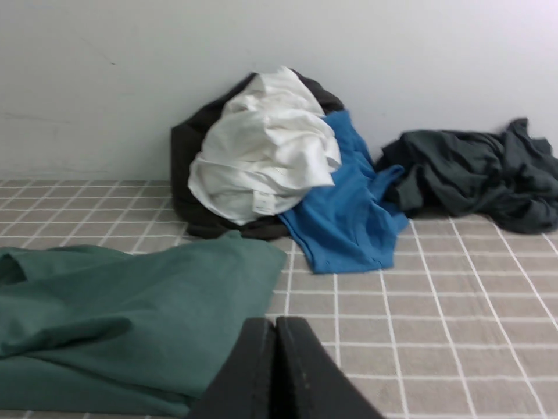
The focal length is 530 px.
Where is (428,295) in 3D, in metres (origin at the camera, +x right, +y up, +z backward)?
(0.146, -0.084, -0.519)

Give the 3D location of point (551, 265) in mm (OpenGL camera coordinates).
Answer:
(282, -58, -560)

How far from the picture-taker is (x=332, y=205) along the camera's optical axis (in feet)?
2.07

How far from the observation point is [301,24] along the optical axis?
2.285ft

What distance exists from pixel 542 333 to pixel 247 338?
1.430ft

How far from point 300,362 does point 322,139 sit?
56.2 cm

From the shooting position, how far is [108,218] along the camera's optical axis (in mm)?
704

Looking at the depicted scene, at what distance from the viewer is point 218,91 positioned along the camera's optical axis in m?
0.75

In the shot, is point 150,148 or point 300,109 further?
point 150,148

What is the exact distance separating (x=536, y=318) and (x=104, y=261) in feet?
1.37

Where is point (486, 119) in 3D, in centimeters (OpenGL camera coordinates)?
(27.6, 12.0, -72.1)

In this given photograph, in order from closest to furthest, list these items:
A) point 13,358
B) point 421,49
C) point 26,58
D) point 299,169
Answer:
point 13,358, point 299,169, point 421,49, point 26,58

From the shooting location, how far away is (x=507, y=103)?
2.325 feet

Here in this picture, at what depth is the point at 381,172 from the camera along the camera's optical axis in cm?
70.2

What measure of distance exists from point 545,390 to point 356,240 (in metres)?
0.24

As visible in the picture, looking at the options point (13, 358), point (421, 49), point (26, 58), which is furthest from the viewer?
point (26, 58)

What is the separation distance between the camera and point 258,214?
61.9 centimetres

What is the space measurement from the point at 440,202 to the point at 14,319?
1.581 ft

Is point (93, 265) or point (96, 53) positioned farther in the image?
point (96, 53)

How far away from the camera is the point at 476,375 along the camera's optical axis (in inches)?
16.54

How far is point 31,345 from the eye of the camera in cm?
41.9

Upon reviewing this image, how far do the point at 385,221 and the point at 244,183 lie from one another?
0.17 m

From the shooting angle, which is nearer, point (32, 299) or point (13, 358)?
point (13, 358)
